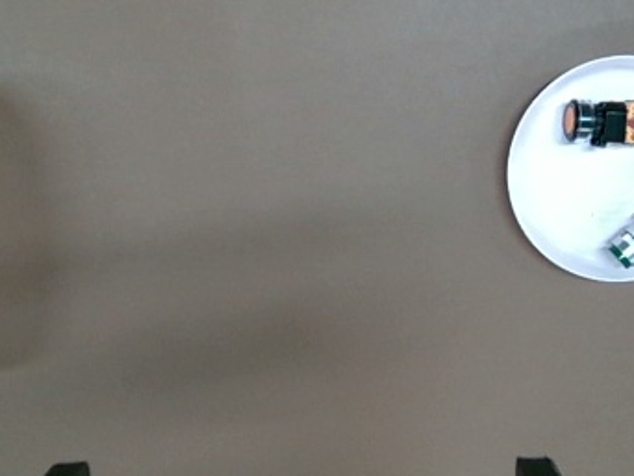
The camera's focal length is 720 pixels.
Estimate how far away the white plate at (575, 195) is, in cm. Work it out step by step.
Real span ≈ 18.5 cm
Edges: (622, 56), (622, 280)
Span in pixels = 280 - 56 = 224 px
Depth = focal length × real span / span in pixels = 720 × 18.5 / 224 = 59.5 cm
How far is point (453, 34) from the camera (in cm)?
59.0
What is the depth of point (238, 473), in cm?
65.3
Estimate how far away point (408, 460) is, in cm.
64.5
